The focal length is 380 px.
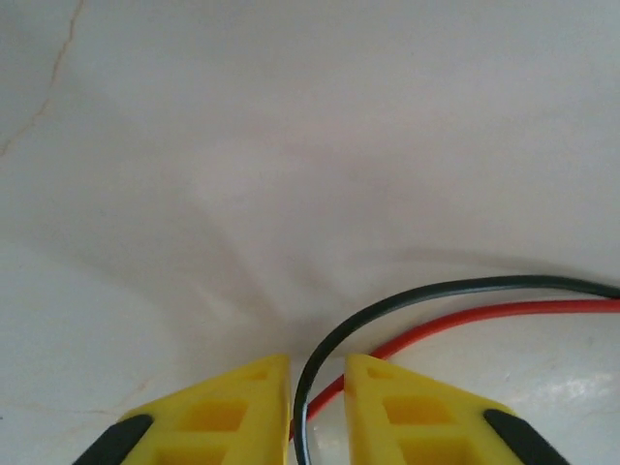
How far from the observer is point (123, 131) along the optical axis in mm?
96

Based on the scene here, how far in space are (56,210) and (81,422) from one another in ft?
0.189

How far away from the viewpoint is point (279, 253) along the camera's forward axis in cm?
9.6

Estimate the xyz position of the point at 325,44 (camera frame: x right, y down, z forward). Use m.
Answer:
(0.004, -0.046, 0.092)

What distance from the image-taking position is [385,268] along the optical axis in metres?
0.096

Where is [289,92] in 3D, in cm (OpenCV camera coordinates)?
(-0.5, -3.4, 9.3)

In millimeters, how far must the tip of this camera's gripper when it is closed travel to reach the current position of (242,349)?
20

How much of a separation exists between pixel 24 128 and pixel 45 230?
26 millimetres

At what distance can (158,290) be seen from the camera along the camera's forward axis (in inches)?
3.88

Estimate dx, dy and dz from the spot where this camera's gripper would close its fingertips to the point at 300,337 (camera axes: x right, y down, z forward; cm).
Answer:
(-0.4, -0.8, 0.4)

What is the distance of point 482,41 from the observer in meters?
0.090

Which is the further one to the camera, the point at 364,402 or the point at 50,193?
the point at 50,193

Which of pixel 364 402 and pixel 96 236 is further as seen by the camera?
pixel 96 236

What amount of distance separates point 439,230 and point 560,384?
0.166 feet

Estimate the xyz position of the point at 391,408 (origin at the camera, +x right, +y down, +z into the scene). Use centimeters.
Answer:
(1.5, 3.3, 7.2)

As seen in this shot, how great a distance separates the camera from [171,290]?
9.8 centimetres

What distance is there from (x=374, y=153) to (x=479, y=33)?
0.038m

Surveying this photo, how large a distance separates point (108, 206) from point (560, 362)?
122 millimetres

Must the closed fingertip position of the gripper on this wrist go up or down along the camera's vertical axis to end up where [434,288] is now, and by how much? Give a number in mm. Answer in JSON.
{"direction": "up", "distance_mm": 21}

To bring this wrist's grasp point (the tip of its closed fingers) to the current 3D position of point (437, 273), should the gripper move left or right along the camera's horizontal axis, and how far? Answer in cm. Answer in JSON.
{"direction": "right", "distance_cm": 3.0}

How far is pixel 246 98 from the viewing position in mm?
94

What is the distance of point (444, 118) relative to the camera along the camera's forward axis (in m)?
0.092

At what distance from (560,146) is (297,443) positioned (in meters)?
0.099

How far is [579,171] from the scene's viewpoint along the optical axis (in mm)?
92

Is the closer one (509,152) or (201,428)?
(201,428)
